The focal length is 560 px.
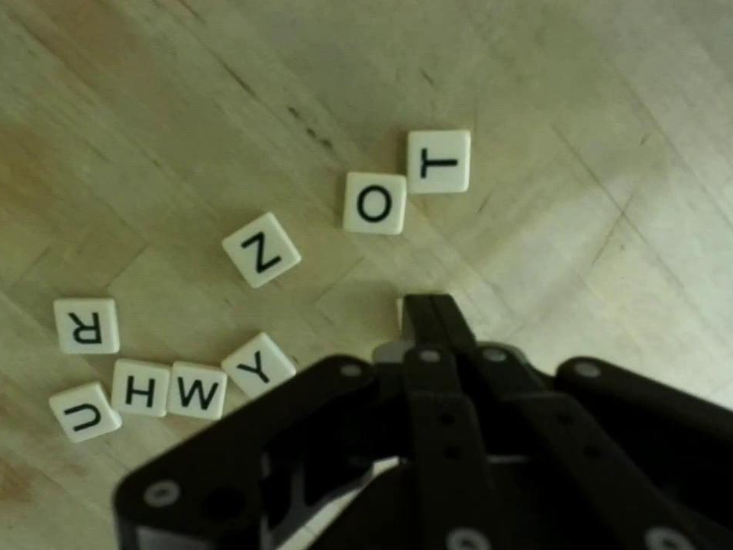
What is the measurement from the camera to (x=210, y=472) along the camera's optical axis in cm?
8.8

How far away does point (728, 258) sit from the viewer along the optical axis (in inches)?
7.72

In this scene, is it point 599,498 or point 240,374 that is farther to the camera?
point 240,374

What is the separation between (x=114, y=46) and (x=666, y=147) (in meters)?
0.170

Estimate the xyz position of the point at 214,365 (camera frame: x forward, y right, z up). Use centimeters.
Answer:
(18.9, -5.2, -3.1)

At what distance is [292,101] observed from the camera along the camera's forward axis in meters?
0.167

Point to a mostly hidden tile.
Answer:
[399,315]

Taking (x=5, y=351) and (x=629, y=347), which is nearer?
(x=5, y=351)

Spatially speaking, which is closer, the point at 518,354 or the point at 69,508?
the point at 518,354

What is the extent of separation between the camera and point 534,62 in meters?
0.171

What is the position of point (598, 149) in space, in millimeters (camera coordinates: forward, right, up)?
(181, 72, 39)

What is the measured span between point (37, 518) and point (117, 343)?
8.1 centimetres

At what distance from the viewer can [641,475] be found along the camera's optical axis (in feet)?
0.276

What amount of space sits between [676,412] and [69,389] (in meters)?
0.177

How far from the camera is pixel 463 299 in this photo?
0.191m

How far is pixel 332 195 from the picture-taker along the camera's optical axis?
0.176 m

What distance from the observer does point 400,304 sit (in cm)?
18.9

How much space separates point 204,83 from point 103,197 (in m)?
0.047
